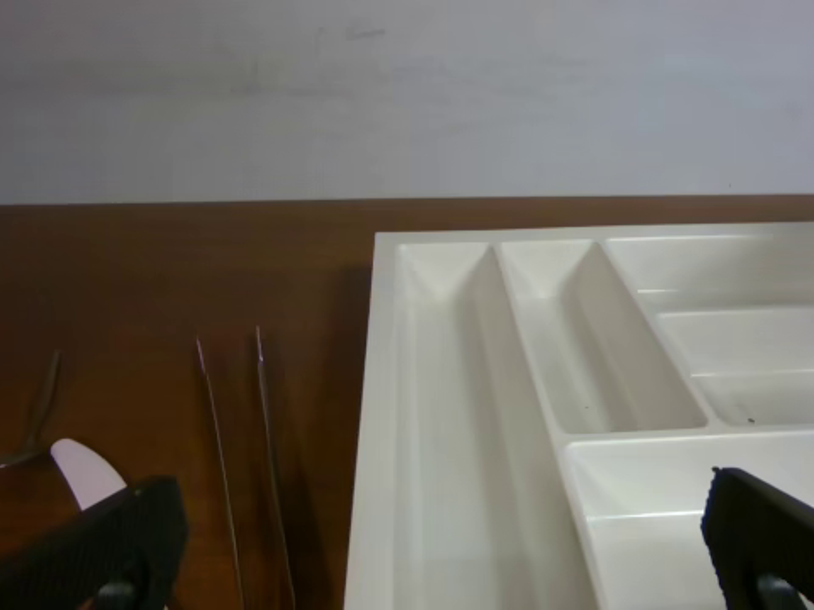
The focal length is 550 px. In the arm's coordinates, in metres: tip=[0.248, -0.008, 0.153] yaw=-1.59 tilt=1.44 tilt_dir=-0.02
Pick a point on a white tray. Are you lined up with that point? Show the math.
White tray: at (604, 358)
Going straight down, the gripper lands: below the image
Error right in the image ~ 0.107 m
Error up in the image ~ 0.232 m
Image right, in the arm's axes = (cos(yaw), sin(yaw)) = (cos(-1.59), sin(-1.59)) = (-0.019, -1.000)
Image up, in the arm's axes = (-sin(yaw), cos(yaw)) = (1.000, -0.019)
Move = error right * image right + error up * image up = 0.107 * (-0.019, -1.000) + 0.232 * (1.000, -0.019) = (0.230, -0.111) m
Target = tip + move = (0.248, -0.008) + (0.230, -0.111) = (0.478, -0.119) m
Distance to move = sqrt(0.230**2 + (-0.111)**2) = 0.255 m
Lined up (within 0.02 m)? 0.255 >= 0.02, so no
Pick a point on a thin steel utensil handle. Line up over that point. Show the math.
Thin steel utensil handle: at (262, 366)
Going straight down, the gripper lands: below the image
Error right in the image ~ -0.125 m
Error up in the image ~ 0.228 m
Image right, in the arm's axes = (cos(yaw), sin(yaw)) = (cos(-1.59), sin(-1.59)) = (-0.019, -1.000)
Image up, in the arm's axes = (-sin(yaw), cos(yaw)) = (1.000, -0.019)
Move = error right * image right + error up * image up = -0.125 * (-0.019, -1.000) + 0.228 * (1.000, -0.019) = (0.230, 0.121) m
Target = tip + move = (0.248, -0.008) + (0.230, 0.121) = (0.478, 0.113) m
Distance to move = sqrt(0.230**2 + 0.121**2) = 0.260 m
Lined up before moving (within 0.02 m)? 0.260 >= 0.02, so no
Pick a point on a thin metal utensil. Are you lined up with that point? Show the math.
Thin metal utensil: at (31, 449)
Going straight down, the gripper lands: below the image
Error right in the image ~ -0.237 m
Error up in the image ~ 0.152 m
Image right, in the arm's axes = (cos(yaw), sin(yaw)) = (cos(-1.59), sin(-1.59)) = (-0.019, -1.000)
Image up, in the arm's axes = (-sin(yaw), cos(yaw)) = (1.000, -0.019)
Move = error right * image right + error up * image up = -0.237 * (-0.019, -1.000) + 0.152 * (1.000, -0.019) = (0.157, 0.234) m
Target = tip + move = (0.248, -0.008) + (0.157, 0.234) = (0.405, 0.226) m
Distance to move = sqrt(0.157**2 + 0.234**2) = 0.282 m
Lined up (within 0.02 m)? 0.282 >= 0.02, so no
